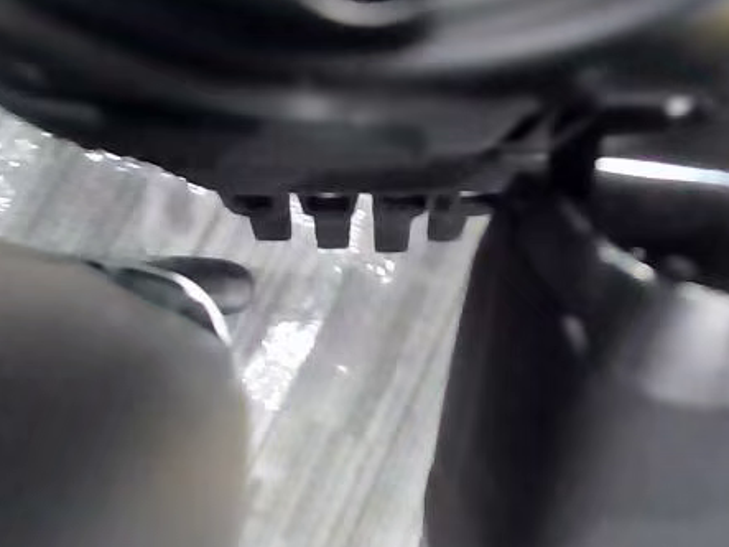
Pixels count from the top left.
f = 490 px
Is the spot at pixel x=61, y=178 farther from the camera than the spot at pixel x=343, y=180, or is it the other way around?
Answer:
spot at pixel x=61, y=178
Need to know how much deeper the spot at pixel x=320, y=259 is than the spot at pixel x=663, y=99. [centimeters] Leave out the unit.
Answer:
58.1
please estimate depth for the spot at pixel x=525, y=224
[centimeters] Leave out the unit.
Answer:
5.5
